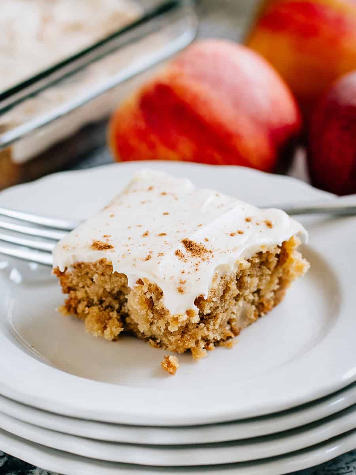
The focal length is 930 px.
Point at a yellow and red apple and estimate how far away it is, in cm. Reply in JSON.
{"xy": [208, 111], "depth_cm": 38.2}
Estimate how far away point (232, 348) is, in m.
0.276
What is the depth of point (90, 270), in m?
0.283
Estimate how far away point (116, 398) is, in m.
0.238
